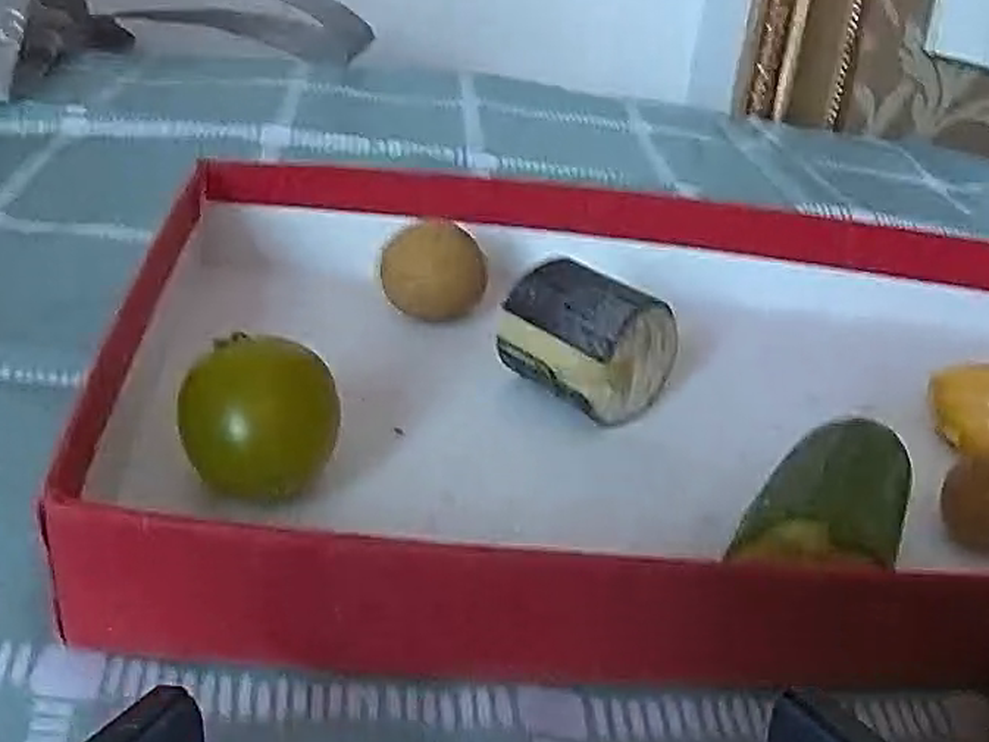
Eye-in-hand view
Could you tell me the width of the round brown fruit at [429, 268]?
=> From the image, the width of the round brown fruit at [429, 268] is estimated at 1.2 inches.
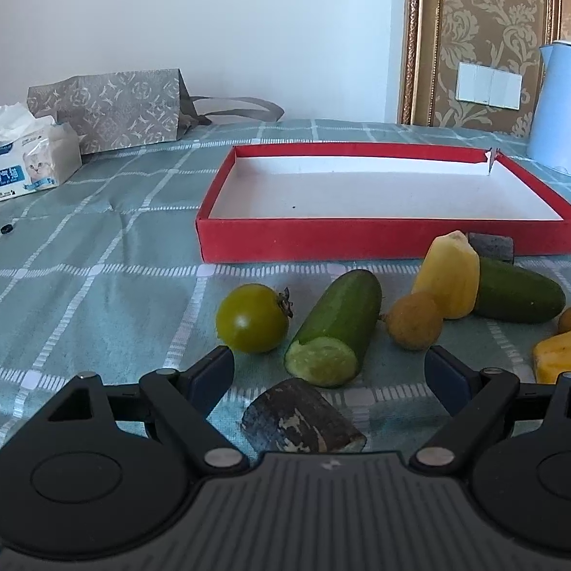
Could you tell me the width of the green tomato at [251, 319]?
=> From the image, the width of the green tomato at [251, 319] is estimated at 1.4 inches.
